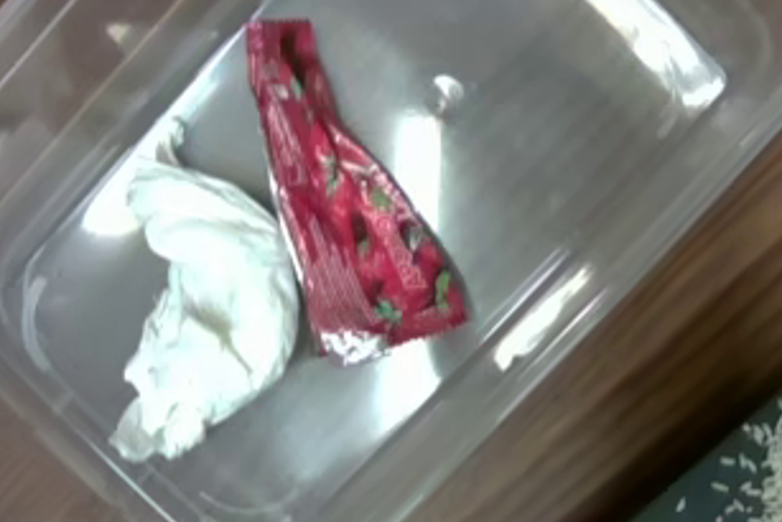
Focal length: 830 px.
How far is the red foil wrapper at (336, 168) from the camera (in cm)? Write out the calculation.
True size: about 12.8 cm
Opposite edges: (284, 22), (399, 343)
Apparent size = sqrt((399 - 284)^2 + (343 - 22)^2) = 341 px
Depth = focal length * true size / apparent size = 830 * 12.8 / 341 = 31.2 cm
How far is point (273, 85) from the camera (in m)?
0.301
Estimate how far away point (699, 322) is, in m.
0.340
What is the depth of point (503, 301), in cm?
34.0
